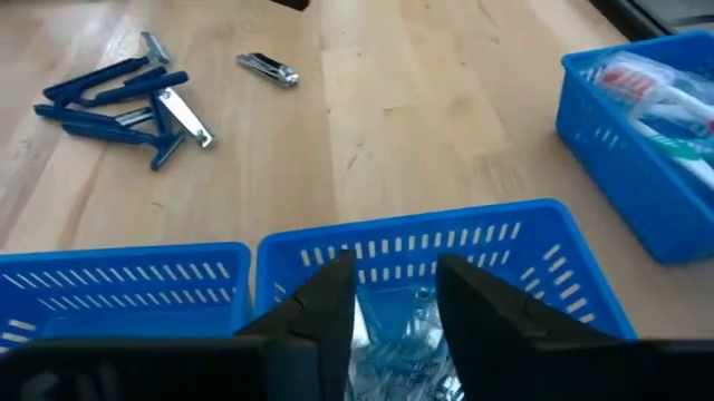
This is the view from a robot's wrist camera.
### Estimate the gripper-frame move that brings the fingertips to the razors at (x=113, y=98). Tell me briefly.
Shift 0.238 meters left, 0.030 meters up and 0.247 meters forward.

